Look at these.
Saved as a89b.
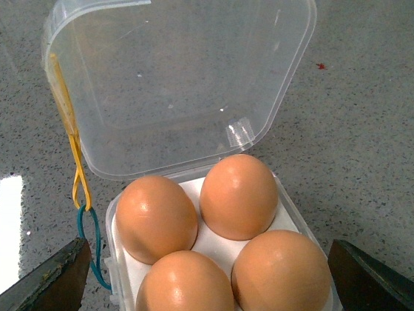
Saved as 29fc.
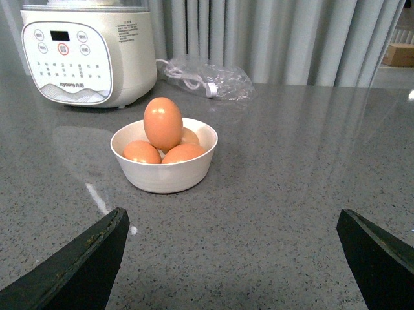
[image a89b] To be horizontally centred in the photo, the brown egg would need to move left.
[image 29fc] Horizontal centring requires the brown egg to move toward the right.
